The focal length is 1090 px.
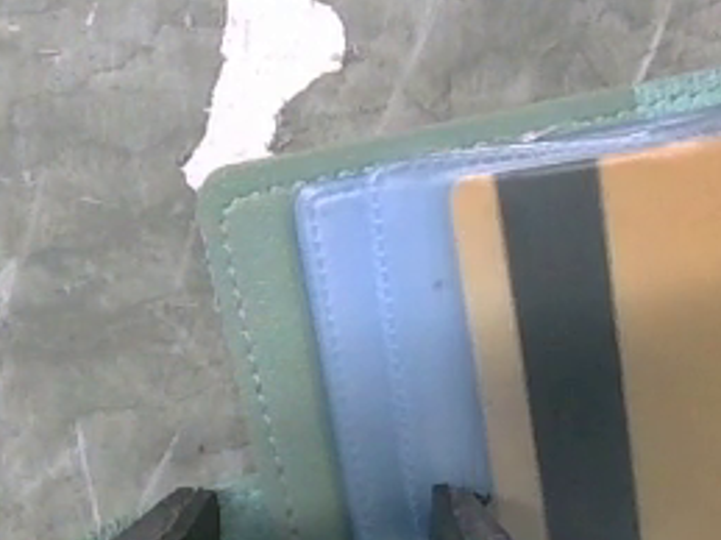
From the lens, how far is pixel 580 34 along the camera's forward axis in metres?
0.147

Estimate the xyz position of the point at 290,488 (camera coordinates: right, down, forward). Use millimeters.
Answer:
(-10, 31, 150)

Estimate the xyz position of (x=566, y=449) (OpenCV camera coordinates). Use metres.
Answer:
(0.028, 0.025, 0.147)

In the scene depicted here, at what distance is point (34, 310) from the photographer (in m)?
0.142

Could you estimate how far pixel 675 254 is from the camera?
0.464 feet

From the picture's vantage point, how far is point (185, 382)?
0.147 metres

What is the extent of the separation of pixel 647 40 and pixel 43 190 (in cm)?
8.1

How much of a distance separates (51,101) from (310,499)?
0.205ft

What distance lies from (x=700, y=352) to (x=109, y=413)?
0.079 metres

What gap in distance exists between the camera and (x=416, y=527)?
15.1cm

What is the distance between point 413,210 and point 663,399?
42 millimetres

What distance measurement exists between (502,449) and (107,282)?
0.188 ft

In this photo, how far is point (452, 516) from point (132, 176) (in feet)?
0.193

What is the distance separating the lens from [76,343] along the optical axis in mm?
143

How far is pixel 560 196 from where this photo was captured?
140mm

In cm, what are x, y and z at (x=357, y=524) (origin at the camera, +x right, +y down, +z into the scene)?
(0.0, 3.6, 15.1)

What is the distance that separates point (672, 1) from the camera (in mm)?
148

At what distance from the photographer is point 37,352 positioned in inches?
5.62
